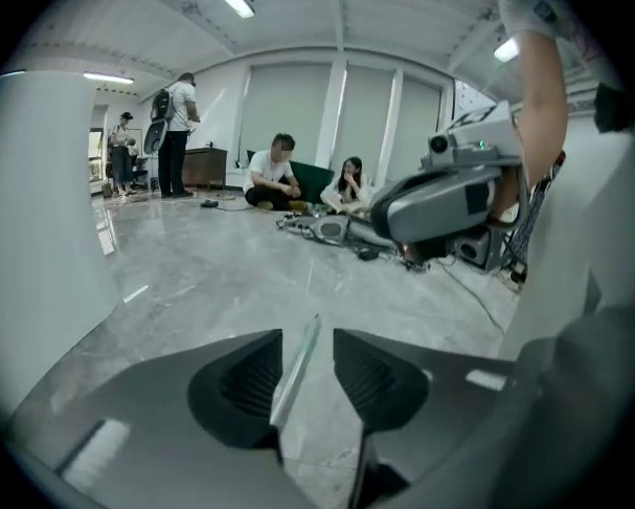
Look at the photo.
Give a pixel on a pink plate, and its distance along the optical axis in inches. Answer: can't see any pink plate
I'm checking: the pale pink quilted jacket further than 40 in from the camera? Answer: not in the image
Say the depth of the point at (x=412, y=161). Measure in inches. Answer: about 83.3 in
So how far is the point at (x=358, y=240) from the point at (x=292, y=285) in inches? Answer: about 25.1 in
